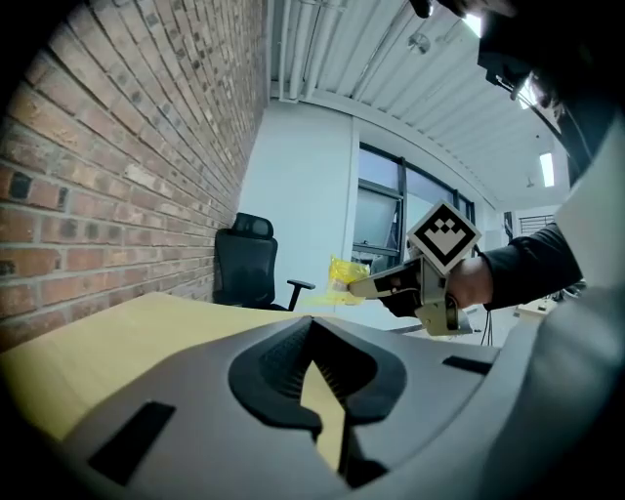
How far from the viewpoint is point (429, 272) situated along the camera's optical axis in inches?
5.40

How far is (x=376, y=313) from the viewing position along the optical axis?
151.0 cm

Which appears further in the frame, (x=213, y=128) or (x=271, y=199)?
(x=271, y=199)

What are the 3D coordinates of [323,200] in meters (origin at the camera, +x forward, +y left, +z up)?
(1.421, -0.131, 0.459)

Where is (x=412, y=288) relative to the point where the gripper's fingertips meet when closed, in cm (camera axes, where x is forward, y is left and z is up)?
(5.4, -12.3, 0.0)

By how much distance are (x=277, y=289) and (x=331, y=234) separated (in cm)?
73.3

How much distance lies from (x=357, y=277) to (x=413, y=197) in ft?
8.451

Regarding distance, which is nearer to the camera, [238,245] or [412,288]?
[412,288]

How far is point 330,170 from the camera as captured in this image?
4.732ft

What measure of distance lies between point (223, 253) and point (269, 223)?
447mm

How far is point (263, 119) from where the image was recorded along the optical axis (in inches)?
51.16

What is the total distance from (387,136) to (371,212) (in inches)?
45.35

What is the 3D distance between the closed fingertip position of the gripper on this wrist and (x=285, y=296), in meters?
1.311

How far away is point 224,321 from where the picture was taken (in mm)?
307

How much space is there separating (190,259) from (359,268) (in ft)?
2.564

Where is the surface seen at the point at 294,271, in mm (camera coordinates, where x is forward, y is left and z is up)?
(1352, 150, -235)

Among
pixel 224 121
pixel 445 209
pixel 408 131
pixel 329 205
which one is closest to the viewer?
pixel 445 209

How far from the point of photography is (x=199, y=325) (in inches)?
10.39

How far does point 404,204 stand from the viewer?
1947 millimetres

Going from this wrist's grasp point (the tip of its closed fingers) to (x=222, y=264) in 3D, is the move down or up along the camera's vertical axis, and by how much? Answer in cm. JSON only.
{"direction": "down", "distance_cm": 6.2}

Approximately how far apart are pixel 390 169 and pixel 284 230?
6.462ft

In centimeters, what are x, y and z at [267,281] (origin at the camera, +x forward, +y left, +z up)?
(114.7, 35.0, -28.3)

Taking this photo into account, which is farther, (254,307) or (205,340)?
(254,307)

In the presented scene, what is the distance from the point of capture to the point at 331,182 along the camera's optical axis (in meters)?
1.442

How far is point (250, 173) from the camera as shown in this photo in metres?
1.281

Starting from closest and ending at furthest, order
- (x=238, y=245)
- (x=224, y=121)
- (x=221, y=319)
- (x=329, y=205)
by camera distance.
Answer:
(x=221, y=319)
(x=224, y=121)
(x=238, y=245)
(x=329, y=205)

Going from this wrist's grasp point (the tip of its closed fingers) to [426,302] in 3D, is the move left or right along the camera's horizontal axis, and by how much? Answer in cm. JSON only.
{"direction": "right", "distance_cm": 12.5}
